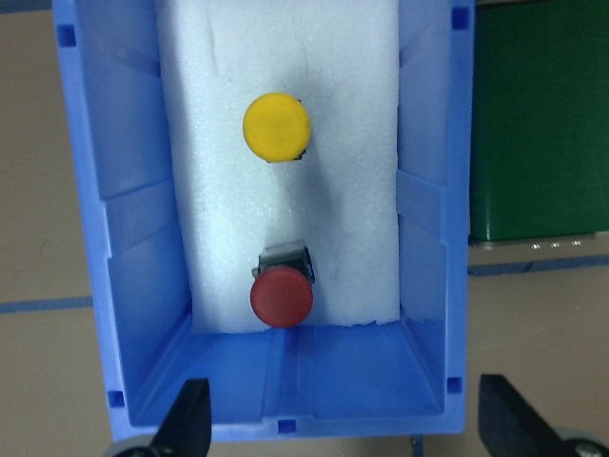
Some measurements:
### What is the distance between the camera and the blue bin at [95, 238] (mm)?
238 mm from the camera.

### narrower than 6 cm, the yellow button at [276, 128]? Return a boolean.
True

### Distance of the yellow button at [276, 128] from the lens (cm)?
Estimated at 24.4 cm.

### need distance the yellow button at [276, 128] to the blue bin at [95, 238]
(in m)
Around 0.114 m, point to point.

